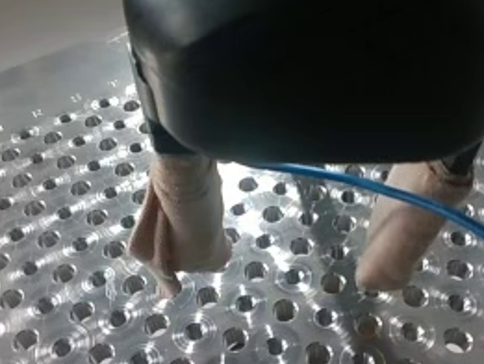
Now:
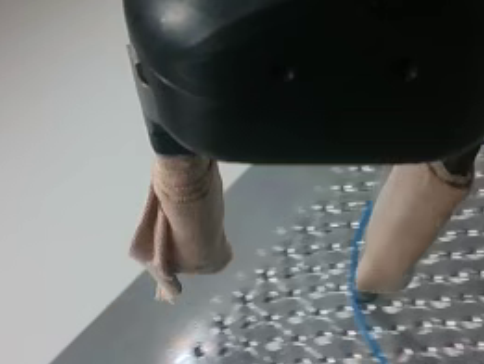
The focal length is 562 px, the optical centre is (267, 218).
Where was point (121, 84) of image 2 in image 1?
out of view
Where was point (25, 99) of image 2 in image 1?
out of view
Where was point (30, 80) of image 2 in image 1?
out of view
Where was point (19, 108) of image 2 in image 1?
out of view
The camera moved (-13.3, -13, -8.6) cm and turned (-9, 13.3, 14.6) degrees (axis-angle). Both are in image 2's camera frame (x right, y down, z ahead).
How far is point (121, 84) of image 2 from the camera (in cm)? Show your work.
Match in image 1: out of view, so can't triangulate
Depth ~ 43.1 cm
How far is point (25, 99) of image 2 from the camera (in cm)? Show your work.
Match in image 1: out of view, so can't triangulate
Depth ~ 42.8 cm
